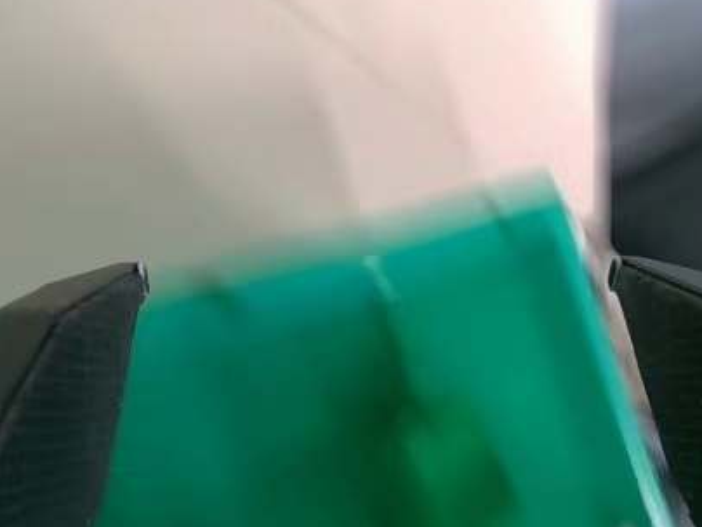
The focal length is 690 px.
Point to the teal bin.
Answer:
(377,456)

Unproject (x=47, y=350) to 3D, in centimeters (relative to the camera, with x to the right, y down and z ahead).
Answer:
(-3.1, 0.9, 7.0)

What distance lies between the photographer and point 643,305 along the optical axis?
0.096 meters

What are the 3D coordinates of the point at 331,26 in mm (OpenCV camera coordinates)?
(-8, -98, 280)

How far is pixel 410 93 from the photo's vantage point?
30.0 cm

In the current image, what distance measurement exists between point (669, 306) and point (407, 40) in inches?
9.59

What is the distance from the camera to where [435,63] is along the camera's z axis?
1.031 ft

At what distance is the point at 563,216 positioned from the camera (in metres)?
0.192

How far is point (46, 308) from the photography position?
7.7 cm

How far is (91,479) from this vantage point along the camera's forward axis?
0.082 meters

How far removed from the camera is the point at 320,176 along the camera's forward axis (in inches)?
10.06

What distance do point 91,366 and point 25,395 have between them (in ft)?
0.058

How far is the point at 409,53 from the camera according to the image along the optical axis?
30.5cm
